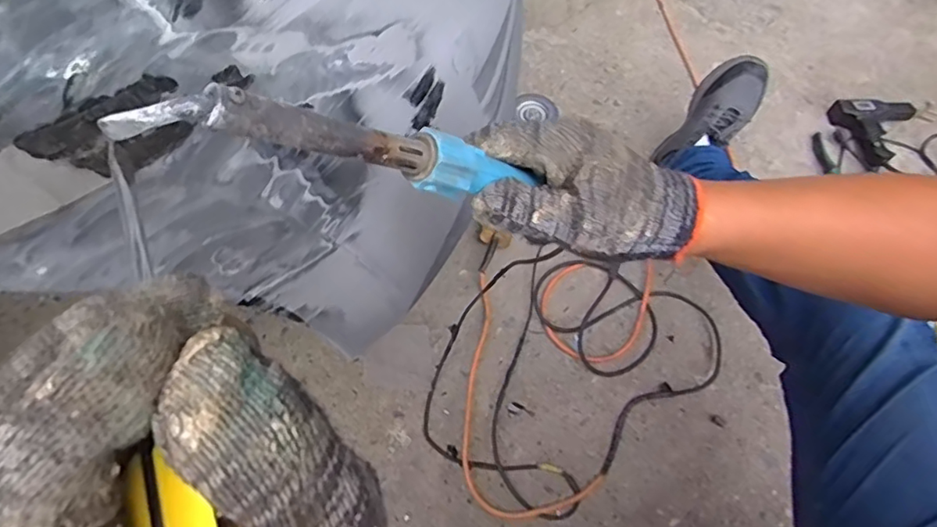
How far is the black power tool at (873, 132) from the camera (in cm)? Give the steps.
Edge pixels: (826, 111), (918, 111)
Actual size parallel to the image plane ≈ 18.2 cm
Size in pixels = 918 - 826 = 92 px
Focal length ≈ 550 px
Distance from the camera = focal length * actual size / size in pixels = 550 * 18.2 / 92 = 108.8 cm
